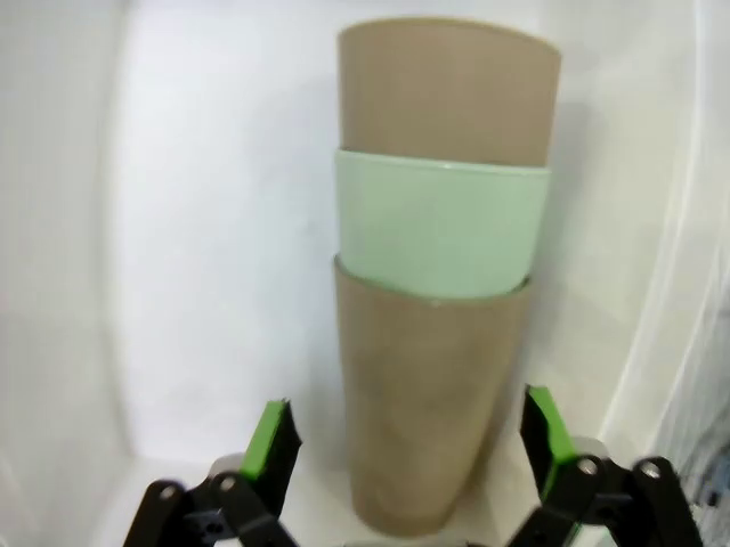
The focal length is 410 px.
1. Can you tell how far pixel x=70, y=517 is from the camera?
27.6 centimetres
